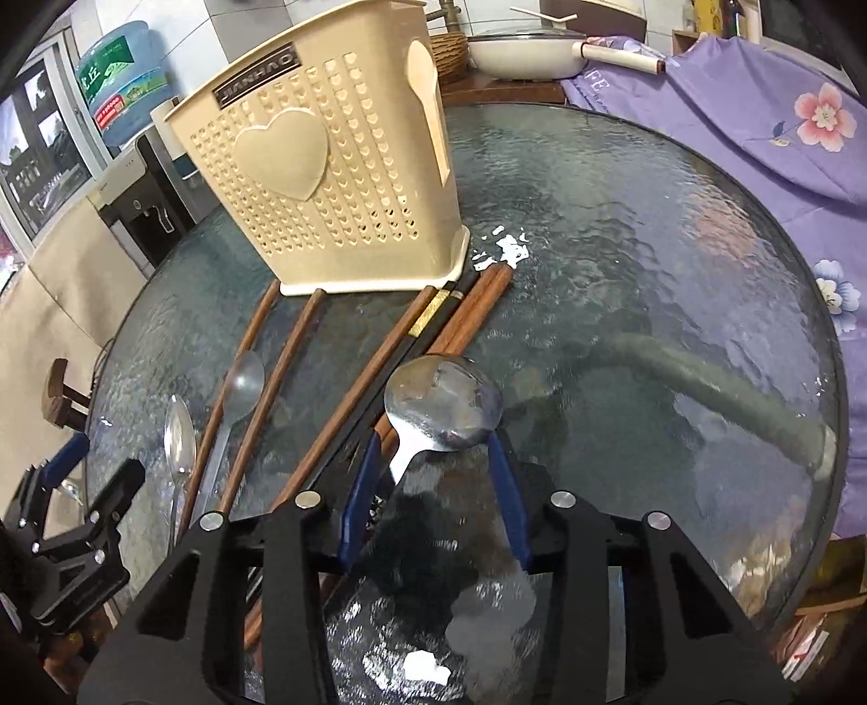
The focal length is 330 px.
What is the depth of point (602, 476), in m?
0.113
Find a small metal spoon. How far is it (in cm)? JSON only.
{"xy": [440, 402], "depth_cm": 11.8}
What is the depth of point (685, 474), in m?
0.101
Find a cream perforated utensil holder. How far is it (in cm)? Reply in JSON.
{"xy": [320, 140], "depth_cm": 12.0}
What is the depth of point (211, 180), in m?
0.144
